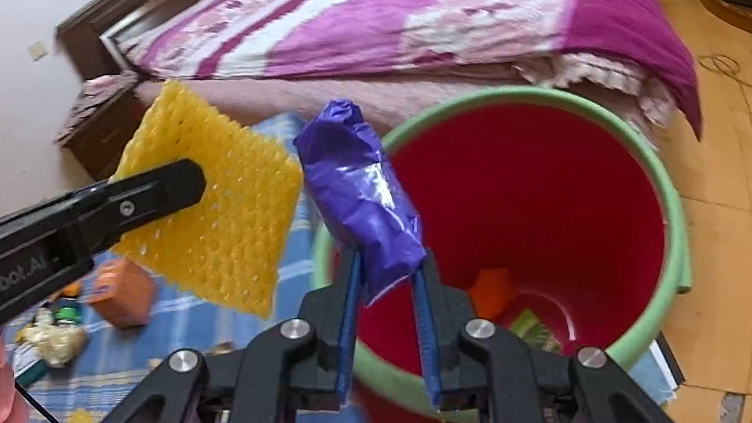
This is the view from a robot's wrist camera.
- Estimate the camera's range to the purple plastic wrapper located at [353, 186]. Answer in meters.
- 0.127 meters
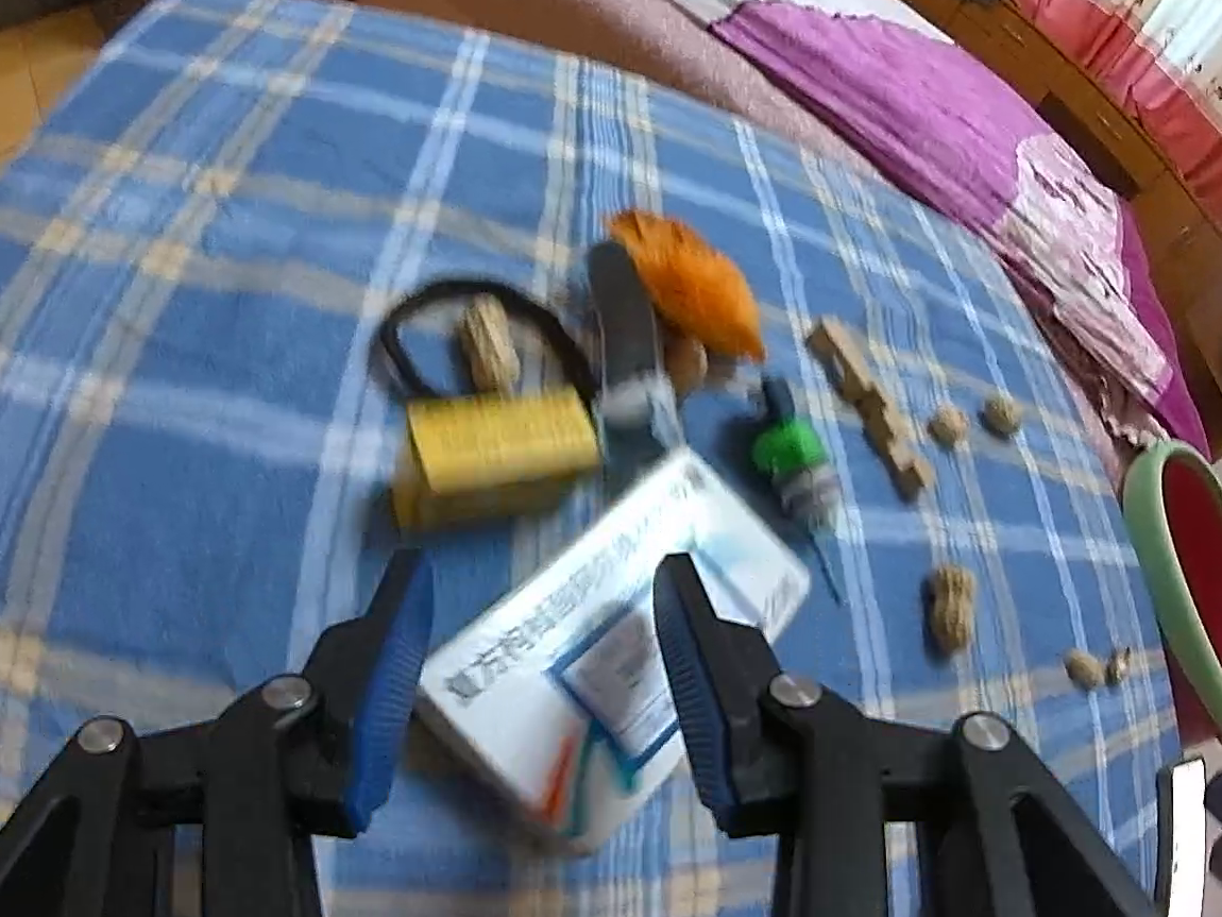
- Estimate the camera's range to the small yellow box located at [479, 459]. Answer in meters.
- 0.131 meters
